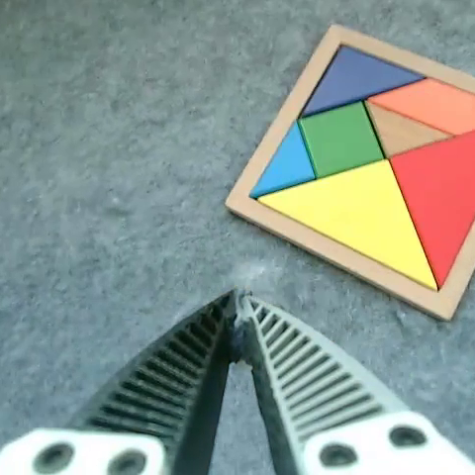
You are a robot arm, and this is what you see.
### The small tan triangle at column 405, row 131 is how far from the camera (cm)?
Around 22.6 centimetres.

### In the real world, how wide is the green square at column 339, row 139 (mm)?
Best guess: 35 millimetres.

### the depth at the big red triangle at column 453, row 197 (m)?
That's 0.214 metres.

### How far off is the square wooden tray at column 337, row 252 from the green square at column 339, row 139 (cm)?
I'd say 5.9 centimetres.

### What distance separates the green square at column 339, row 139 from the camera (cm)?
About 23.0 centimetres from the camera.

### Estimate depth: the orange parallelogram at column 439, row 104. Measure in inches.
It's 8.9 inches away.

